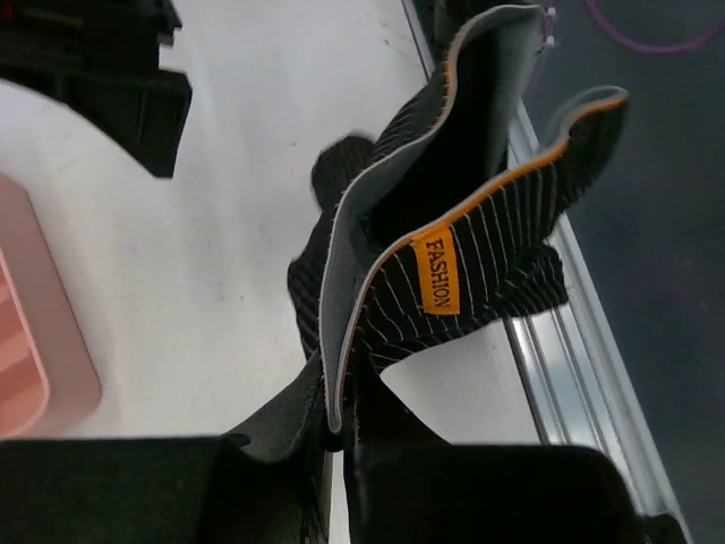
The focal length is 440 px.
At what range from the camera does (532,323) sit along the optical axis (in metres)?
0.42

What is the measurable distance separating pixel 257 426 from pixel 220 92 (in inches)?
20.20

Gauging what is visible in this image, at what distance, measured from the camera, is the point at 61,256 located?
1.533ft

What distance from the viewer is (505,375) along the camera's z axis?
413mm

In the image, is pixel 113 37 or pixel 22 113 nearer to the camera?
pixel 113 37

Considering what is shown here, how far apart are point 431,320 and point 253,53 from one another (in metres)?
0.49

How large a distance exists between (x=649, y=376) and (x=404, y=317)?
0.37 metres

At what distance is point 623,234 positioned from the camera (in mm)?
437

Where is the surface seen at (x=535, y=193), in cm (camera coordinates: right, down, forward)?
(4.7, -2.3, 12.5)

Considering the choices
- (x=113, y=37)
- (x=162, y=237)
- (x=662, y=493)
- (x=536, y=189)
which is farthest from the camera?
(x=162, y=237)

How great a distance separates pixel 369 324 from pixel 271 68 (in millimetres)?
472

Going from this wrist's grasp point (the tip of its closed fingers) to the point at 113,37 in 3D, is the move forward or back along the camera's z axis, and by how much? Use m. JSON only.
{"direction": "forward", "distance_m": 0.091}

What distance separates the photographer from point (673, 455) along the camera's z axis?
0.39m

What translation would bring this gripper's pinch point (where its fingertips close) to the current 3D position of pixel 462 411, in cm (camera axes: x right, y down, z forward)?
(9.4, 10.1, 25.9)

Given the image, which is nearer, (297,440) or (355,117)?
(297,440)

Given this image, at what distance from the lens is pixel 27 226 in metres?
0.46

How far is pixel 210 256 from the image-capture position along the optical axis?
1.501ft

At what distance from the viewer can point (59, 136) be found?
50.4 cm

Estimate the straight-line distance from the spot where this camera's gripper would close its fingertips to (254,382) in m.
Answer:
0.30

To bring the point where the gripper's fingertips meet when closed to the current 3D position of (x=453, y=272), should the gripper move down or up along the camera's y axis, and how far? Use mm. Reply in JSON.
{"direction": "up", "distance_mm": 25}

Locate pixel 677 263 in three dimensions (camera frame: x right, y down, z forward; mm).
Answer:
(301, -12, 426)

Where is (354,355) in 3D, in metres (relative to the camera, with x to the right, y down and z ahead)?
(-0.004, 0.022, 0.125)

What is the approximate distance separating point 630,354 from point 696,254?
122 millimetres

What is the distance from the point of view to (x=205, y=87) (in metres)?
0.51

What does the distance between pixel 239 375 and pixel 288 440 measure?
0.38 metres

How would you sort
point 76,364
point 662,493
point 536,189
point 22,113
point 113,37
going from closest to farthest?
point 536,189, point 113,37, point 662,493, point 76,364, point 22,113
